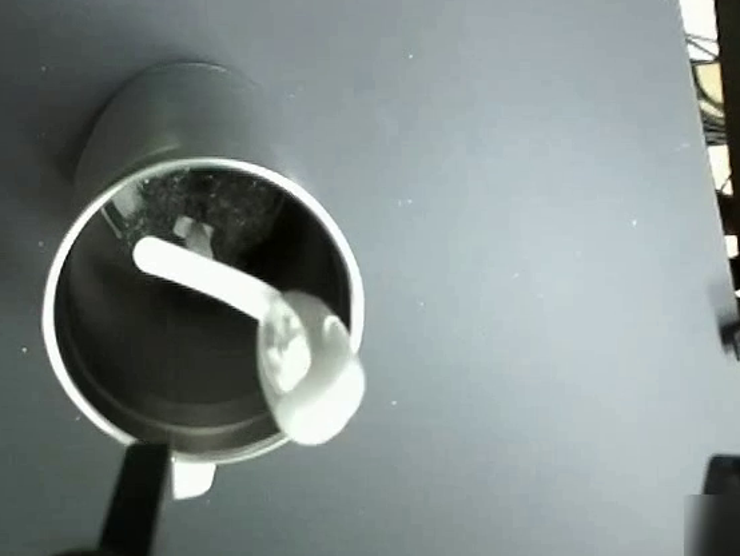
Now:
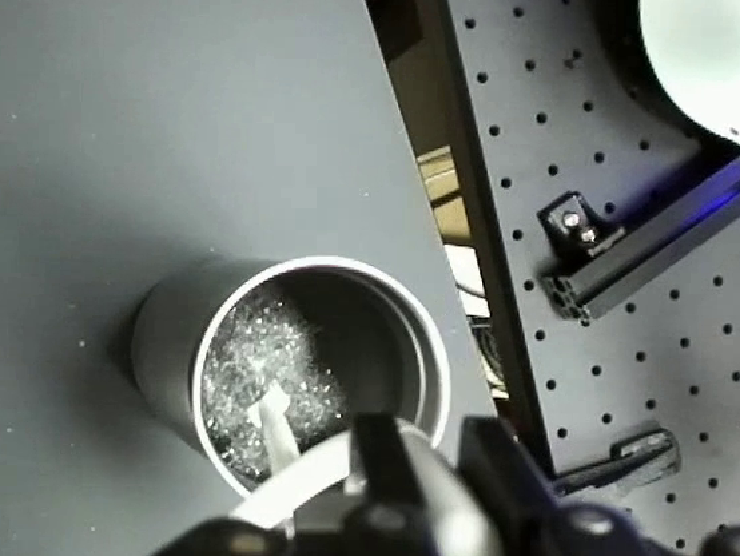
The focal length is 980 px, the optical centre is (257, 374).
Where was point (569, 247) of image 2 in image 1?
out of view
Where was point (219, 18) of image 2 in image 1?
out of view
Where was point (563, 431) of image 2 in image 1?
out of view
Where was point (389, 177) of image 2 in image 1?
out of view
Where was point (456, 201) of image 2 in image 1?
out of view
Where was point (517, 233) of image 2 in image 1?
out of view
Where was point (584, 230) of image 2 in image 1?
out of view
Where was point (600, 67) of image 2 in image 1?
out of view
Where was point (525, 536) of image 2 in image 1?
on the gripper
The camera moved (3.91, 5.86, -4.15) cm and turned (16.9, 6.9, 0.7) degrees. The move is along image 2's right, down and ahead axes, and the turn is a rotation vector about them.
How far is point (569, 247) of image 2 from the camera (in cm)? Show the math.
In image 1: out of view, so can't triangulate
Depth by eye ≈ 56.3 cm
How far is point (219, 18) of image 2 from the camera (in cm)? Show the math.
In image 1: out of view, so can't triangulate
Depth by eye ≈ 52.1 cm
